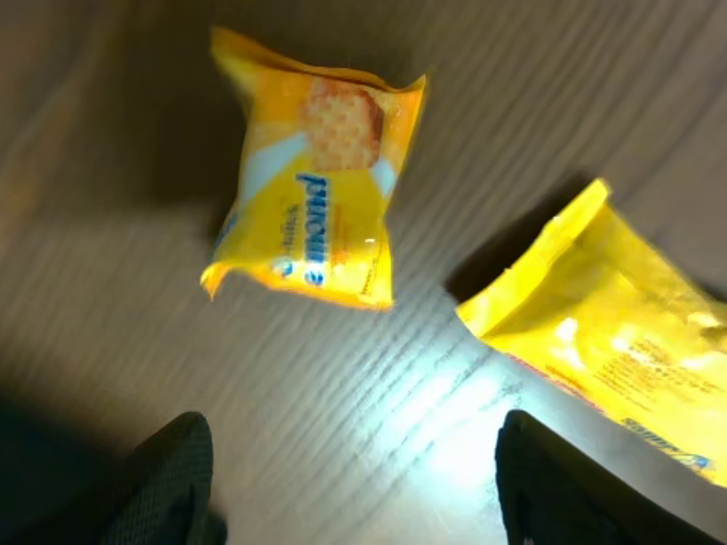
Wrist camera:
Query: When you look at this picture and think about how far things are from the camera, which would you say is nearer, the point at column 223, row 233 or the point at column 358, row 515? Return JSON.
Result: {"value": "point at column 223, row 233"}
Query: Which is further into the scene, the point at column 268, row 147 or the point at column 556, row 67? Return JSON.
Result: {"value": "point at column 556, row 67"}
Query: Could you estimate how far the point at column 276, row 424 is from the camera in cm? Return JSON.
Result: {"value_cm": 19}
